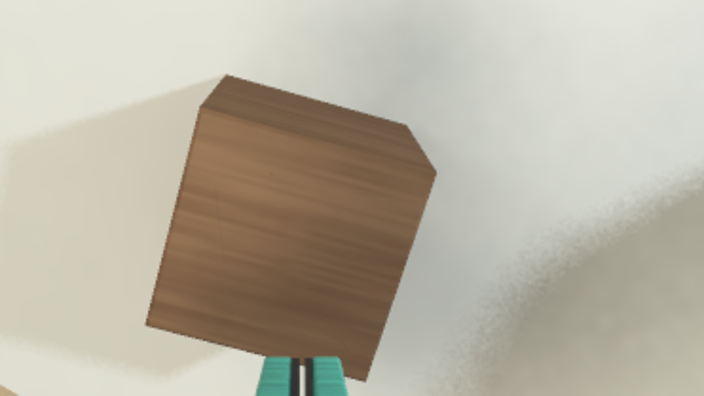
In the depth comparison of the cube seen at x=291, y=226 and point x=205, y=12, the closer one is the cube seen at x=291, y=226.
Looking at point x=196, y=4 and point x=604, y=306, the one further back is point x=604, y=306.
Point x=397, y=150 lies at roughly 7.5 inches from the camera.
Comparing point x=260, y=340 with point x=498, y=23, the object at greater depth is point x=498, y=23.
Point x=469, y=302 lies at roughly 10.1 inches from the camera.
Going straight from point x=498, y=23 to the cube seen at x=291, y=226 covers 3.9 inches.
